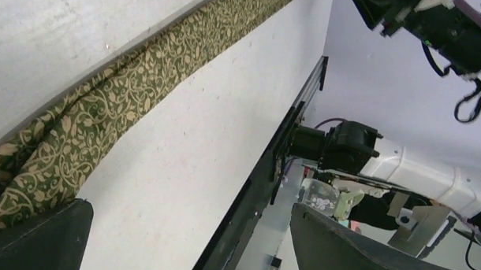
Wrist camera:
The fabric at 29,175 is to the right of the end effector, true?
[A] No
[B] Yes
[A] No
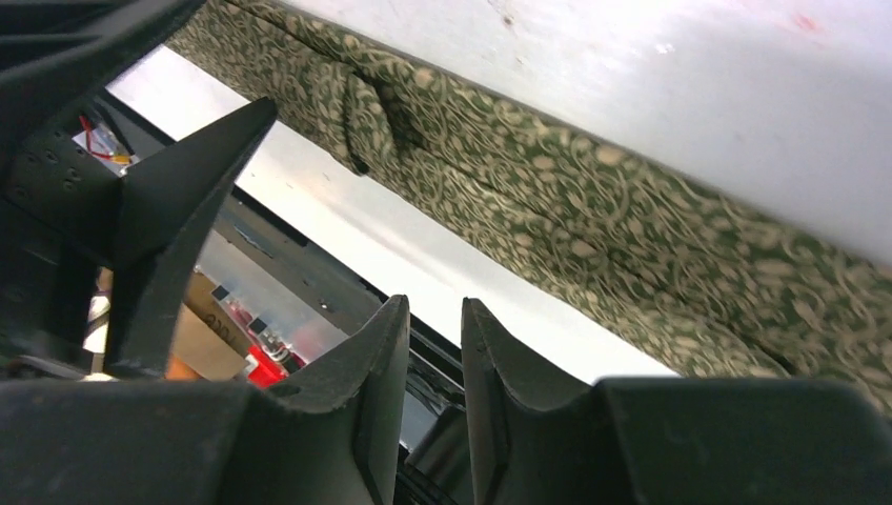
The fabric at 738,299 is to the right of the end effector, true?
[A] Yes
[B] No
[A] Yes
